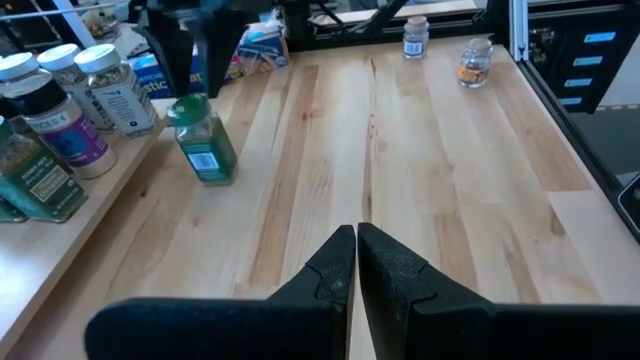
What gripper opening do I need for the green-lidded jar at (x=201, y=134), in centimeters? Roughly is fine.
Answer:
roughly 5 cm
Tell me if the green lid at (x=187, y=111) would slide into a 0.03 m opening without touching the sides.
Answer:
no
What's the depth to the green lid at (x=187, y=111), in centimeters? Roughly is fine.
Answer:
About 33 cm from the camera.
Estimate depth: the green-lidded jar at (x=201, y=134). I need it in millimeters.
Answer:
346 mm or so.
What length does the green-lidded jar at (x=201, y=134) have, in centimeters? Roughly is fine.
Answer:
Maybe 11 cm.
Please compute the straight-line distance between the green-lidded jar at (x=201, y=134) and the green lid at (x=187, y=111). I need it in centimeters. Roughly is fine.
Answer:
About 3 cm apart.
